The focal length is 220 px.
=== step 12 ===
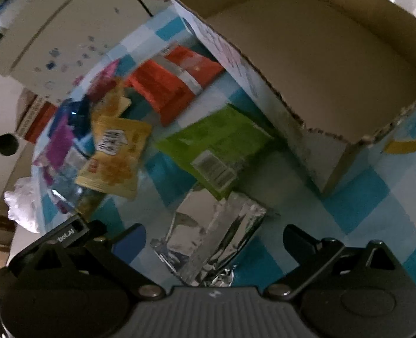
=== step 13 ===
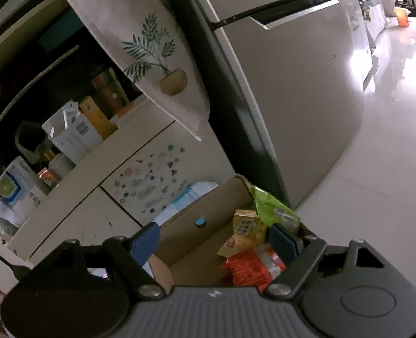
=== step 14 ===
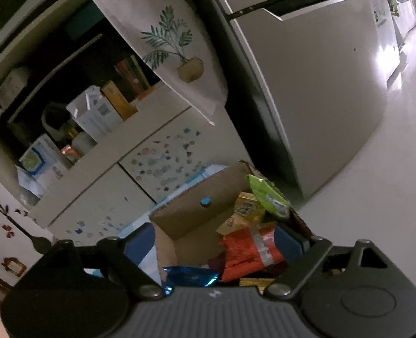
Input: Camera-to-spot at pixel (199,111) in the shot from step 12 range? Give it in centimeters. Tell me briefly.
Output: Close to 21.8 cm.
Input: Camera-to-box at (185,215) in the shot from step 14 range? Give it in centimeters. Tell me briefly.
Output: 36.6 cm from the camera.
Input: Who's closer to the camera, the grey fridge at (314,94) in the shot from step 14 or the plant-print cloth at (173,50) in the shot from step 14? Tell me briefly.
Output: Pretty sure it's the plant-print cloth.
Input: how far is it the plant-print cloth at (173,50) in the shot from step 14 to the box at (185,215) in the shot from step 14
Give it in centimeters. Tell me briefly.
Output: About 30.8 cm.
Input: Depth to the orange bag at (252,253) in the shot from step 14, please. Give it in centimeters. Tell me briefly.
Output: Around 21.8 cm.
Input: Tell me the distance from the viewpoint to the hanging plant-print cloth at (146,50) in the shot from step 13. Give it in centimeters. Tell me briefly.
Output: Somewhere near 33.6 cm.
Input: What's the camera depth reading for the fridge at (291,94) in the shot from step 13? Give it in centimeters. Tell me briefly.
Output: About 44.7 cm.
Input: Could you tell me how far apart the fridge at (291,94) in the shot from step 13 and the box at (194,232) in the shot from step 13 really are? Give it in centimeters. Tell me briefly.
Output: Estimated: 35.7 cm.
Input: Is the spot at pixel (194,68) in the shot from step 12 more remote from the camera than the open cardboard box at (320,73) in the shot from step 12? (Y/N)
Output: Y.
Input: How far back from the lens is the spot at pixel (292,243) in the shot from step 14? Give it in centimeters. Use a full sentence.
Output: The camera is 10.2 cm from the spot at pixel (292,243) in the shot from step 14.
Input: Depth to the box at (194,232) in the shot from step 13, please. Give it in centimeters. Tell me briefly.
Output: Around 33.8 cm.
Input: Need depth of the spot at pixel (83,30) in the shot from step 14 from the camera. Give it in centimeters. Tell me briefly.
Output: It's roughly 36.1 cm from the lens.
